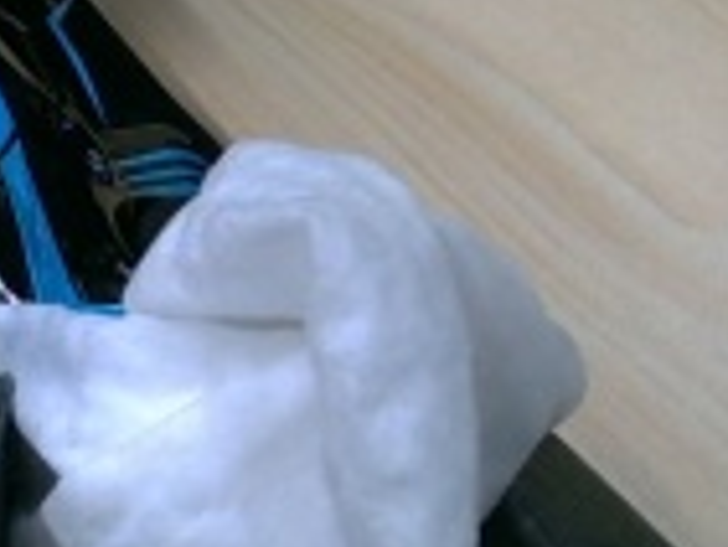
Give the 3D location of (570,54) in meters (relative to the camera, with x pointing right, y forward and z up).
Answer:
(0.030, 0.186, 0.033)

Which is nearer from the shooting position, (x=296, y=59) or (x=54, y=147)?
(x=54, y=147)

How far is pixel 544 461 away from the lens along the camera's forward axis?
3.49 inches

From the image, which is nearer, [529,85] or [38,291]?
[38,291]

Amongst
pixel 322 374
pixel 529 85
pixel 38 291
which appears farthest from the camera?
pixel 529 85

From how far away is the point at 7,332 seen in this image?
3.68 inches

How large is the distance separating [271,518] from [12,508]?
0.072 feet

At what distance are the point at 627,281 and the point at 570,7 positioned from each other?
0.184 feet

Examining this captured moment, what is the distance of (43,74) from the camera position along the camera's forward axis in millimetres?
151

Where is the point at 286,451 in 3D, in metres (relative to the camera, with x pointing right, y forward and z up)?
(-0.006, 0.080, -0.013)

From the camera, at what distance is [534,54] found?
0.618ft

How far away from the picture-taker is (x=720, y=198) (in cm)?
16.2

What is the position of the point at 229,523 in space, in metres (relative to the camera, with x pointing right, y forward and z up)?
(-0.009, 0.077, -0.017)

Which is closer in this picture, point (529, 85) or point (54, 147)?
point (54, 147)

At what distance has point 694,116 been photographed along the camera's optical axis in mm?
173

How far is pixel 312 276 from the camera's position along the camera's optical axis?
8.2 cm

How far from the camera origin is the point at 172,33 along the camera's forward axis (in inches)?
8.46

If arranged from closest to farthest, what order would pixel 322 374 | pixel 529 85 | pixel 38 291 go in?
pixel 322 374 < pixel 38 291 < pixel 529 85

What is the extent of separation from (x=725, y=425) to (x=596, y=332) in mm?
20

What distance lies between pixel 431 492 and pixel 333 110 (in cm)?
12.2

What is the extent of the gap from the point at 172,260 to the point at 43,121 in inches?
2.54

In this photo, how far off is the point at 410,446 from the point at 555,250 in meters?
0.089

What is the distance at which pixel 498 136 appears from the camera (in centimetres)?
17.8
